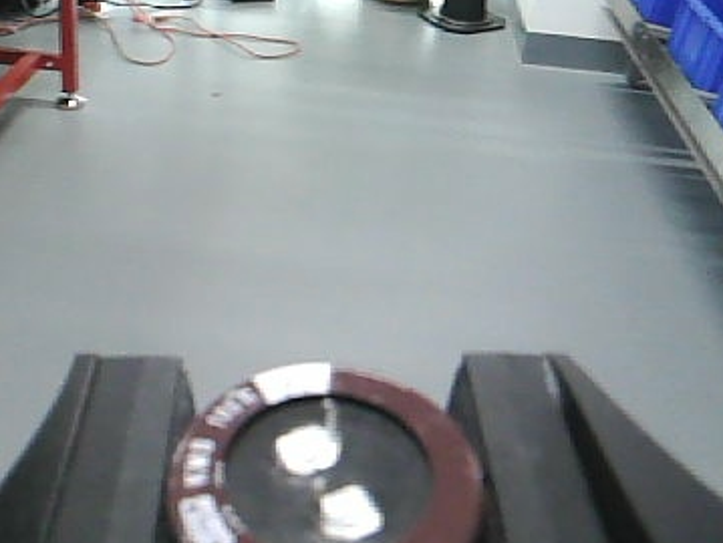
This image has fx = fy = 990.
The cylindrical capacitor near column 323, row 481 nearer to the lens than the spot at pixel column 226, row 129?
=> Yes.
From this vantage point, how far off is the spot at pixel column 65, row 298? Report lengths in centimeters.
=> Depth: 193.0 cm.
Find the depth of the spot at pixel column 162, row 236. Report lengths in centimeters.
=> 213.6 cm.
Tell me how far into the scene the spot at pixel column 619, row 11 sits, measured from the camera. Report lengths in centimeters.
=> It's about 271.7 cm away.
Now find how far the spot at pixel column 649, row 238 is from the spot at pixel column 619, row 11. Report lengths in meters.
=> Around 0.759 m.
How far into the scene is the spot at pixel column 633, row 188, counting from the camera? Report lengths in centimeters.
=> Depth: 250.1 cm.
